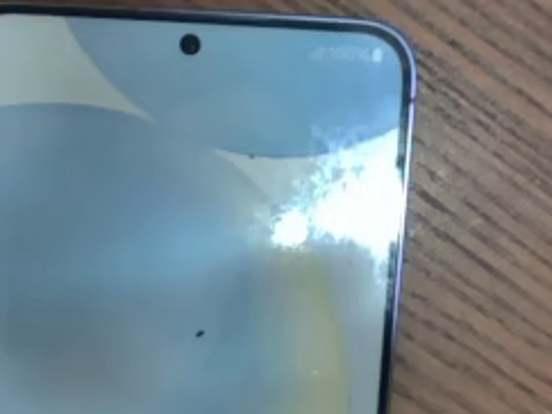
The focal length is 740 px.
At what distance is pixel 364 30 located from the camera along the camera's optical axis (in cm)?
12.5

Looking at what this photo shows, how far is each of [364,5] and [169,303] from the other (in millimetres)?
64

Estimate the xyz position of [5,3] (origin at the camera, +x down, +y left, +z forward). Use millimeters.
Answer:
(-33, 45, 121)

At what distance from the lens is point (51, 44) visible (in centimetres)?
11.9

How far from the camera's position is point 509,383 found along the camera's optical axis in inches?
5.91

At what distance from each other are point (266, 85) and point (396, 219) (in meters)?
0.032

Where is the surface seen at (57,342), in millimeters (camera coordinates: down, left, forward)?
(23, 37, 123)

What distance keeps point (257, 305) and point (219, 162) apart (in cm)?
2.6

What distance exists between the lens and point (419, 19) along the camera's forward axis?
139 mm

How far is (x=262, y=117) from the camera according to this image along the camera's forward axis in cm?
12.4

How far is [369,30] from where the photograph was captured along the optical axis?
125 mm

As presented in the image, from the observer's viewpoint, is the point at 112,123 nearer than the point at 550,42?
Yes

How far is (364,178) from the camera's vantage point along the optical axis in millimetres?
128

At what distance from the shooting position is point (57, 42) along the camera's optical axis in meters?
0.119

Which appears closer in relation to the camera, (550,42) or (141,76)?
(141,76)

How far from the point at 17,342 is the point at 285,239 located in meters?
0.049

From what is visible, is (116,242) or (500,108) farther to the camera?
(500,108)

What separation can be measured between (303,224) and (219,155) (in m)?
0.019

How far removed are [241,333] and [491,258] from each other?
5.3 cm

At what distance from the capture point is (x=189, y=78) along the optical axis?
12.2 centimetres

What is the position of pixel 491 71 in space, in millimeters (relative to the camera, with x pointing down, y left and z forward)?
(-25, -40, 143)
